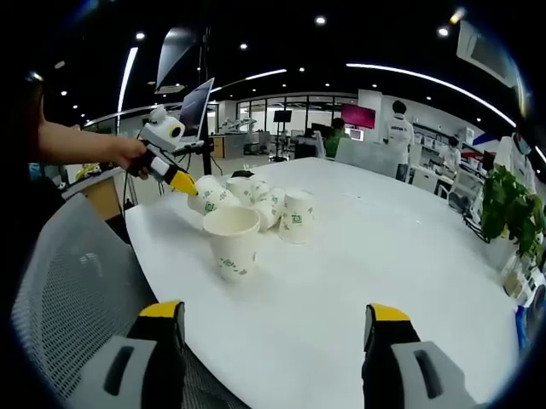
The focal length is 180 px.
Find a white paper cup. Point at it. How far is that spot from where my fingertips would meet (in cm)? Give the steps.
Where the fingertips would meet: pixel (288, 292), depth ≈ 12.8 cm
White paper cup: pixel (232, 227), depth ≈ 25.3 cm
Ahead = object depth - fingertip depth = 25.3 - 12.8 = 12.5 cm
Right of the fingertips ≈ -6.9 cm
Down from the fingertips ≈ -4.3 cm
Distance = √(ahead² + right² + down²) = √(12.5² + (-6.9)² + (-4.3)²) = 14.9 cm
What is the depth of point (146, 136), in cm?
24.7
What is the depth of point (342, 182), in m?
0.712
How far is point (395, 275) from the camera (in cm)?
25.1
